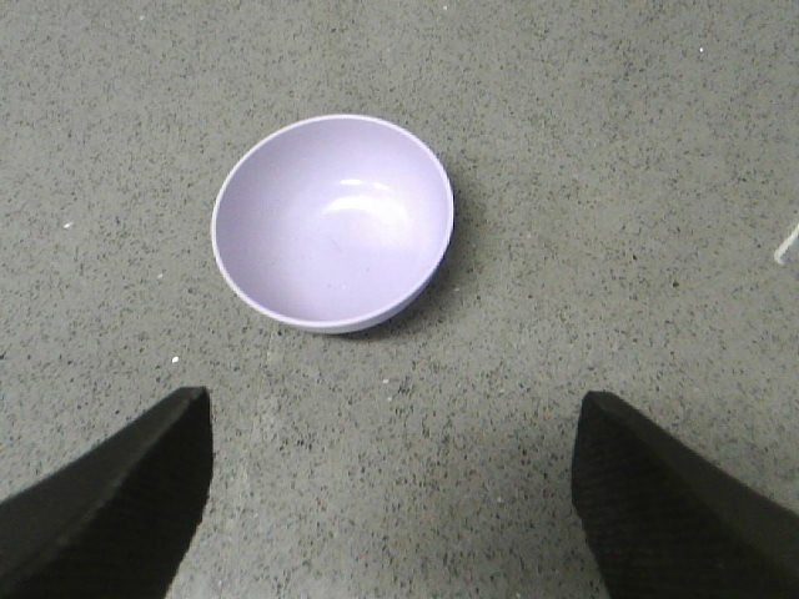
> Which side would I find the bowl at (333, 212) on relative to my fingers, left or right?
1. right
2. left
2
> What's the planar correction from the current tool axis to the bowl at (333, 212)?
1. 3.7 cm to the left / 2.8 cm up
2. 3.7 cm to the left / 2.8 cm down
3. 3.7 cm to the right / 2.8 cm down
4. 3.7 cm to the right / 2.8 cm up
2
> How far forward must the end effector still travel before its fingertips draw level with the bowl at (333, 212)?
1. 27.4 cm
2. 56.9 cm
1
